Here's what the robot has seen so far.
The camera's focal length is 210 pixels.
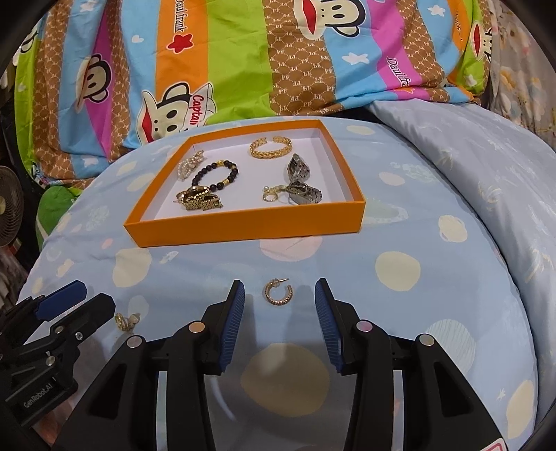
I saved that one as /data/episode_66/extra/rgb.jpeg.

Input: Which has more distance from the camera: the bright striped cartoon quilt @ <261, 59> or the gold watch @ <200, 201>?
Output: The bright striped cartoon quilt
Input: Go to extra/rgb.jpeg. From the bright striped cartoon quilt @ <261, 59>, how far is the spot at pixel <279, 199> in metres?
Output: Approx. 0.401 meters
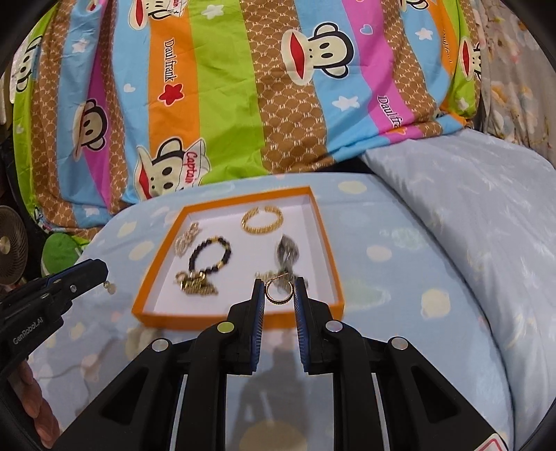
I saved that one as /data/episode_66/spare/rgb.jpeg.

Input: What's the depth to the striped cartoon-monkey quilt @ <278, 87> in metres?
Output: Approx. 0.432 meters
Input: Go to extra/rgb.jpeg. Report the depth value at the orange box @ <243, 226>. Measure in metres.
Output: Approx. 0.162 meters
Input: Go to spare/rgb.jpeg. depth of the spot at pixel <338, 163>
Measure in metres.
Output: Approx. 0.432 meters
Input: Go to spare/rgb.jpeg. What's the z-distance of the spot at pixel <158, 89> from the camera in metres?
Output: Approx. 0.396 meters
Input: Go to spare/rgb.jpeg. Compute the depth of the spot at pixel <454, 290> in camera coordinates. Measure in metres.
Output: Approx. 0.167 meters
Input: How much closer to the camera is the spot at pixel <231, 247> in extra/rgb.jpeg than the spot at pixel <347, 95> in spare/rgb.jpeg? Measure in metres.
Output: 0.248 meters
